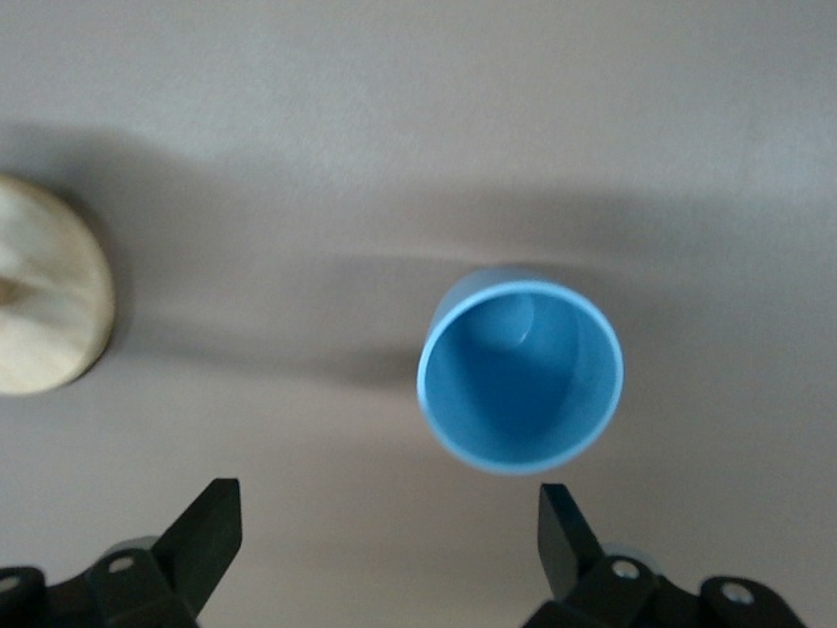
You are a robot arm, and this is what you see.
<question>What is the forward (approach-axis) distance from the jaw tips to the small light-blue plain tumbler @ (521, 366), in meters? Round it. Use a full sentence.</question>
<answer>In the pointing direction, the distance still to close between the jaws and the small light-blue plain tumbler @ (521, 366) is 0.12 m.</answer>
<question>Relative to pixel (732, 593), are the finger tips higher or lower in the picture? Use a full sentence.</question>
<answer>In the picture, the finger tips appear higher than pixel (732, 593).</answer>
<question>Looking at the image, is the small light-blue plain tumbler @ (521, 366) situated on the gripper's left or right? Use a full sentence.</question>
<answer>To line up with the small light-blue plain tumbler @ (521, 366), the gripper must shift right.</answer>
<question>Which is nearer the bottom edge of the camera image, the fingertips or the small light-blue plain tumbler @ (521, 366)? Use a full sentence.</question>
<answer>The fingertips are closer to the bottom edge than the small light-blue plain tumbler @ (521, 366).</answer>
